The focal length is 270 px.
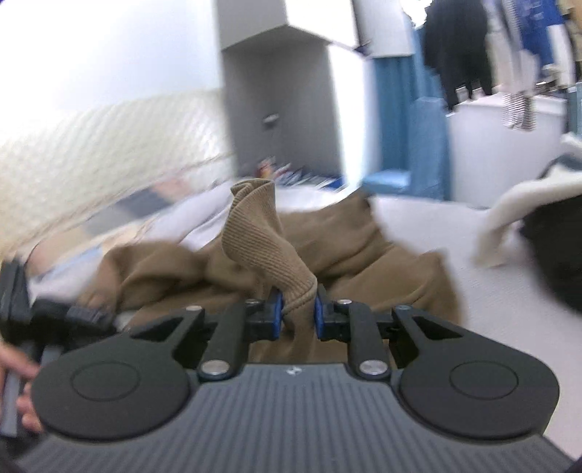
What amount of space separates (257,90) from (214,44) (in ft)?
1.41

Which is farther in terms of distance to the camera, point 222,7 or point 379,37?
point 379,37

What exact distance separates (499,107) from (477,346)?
239.0 centimetres

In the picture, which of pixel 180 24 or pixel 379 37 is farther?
pixel 379 37

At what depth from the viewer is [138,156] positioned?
3.246ft

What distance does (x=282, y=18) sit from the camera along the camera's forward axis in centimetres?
100.9

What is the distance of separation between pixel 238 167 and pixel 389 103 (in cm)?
139.2

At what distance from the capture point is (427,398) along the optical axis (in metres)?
0.04

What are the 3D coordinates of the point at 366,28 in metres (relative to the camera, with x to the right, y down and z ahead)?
(0.603, -1.723, 1.773)

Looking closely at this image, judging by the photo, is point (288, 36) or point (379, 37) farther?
point (379, 37)

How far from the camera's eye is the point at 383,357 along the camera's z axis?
0.06m

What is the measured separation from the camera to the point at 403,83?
6.083ft

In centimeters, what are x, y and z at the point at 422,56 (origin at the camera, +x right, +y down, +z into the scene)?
(91.1, -126.2, 149.8)

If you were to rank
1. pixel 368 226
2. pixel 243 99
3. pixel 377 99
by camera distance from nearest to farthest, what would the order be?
1. pixel 368 226
2. pixel 243 99
3. pixel 377 99

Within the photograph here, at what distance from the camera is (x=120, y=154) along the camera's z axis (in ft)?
3.00

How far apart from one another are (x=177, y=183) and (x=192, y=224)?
0.48m

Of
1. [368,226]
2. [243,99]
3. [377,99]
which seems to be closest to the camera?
[368,226]

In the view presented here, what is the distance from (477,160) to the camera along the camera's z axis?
71.87 inches

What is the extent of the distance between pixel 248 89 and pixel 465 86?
1273 mm

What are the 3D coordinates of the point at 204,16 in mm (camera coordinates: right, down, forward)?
(-551, -1300, 1188)

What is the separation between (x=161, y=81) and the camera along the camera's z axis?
1095 millimetres

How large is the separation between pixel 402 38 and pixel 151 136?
198.7cm

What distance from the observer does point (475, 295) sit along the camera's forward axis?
341mm
